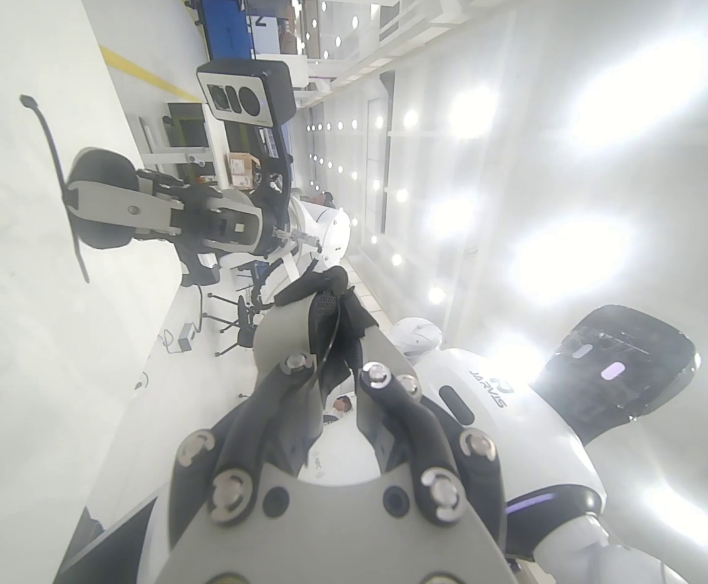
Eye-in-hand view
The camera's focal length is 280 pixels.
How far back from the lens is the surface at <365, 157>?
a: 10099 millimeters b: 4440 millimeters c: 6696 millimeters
c
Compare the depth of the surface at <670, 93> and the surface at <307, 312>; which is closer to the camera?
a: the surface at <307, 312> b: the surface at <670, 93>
a
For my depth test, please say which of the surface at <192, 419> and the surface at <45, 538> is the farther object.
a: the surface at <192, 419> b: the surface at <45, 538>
a
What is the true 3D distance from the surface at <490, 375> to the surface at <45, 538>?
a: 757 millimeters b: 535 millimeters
b
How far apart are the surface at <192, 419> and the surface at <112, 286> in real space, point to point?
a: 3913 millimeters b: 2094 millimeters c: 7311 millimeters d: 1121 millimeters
b
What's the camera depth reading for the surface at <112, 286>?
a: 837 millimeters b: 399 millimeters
b
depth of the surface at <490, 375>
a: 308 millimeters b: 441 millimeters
b
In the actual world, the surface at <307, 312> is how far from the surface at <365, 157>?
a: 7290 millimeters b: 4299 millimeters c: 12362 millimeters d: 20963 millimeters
a
